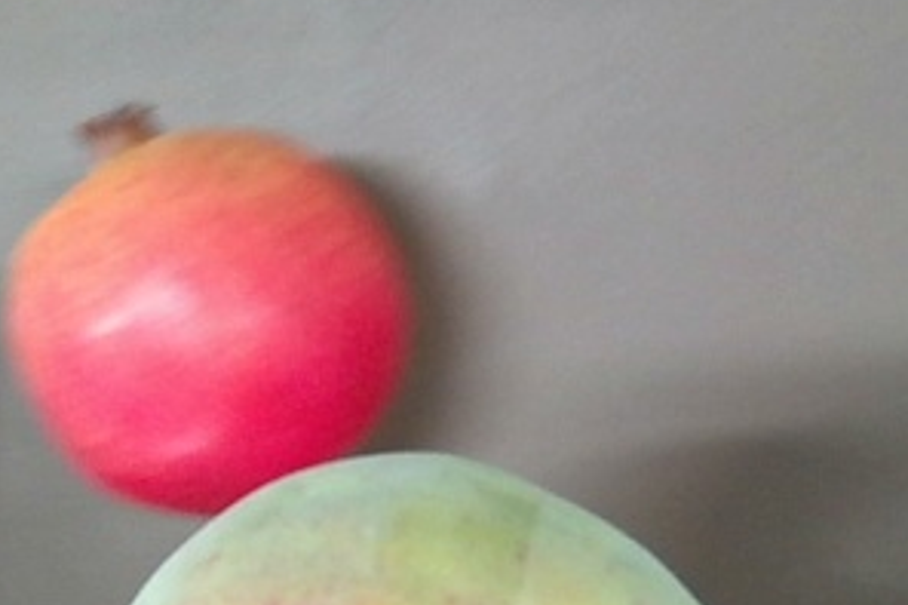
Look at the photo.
**Question:** Tell me how wide the red fruit seen at x=207, y=302 is. In millimetres, please.
**Answer:** 78 millimetres

**Question:** depth from camera for the red fruit seen at x=207, y=302
In millimetres, please.
**Answer:** 222 millimetres

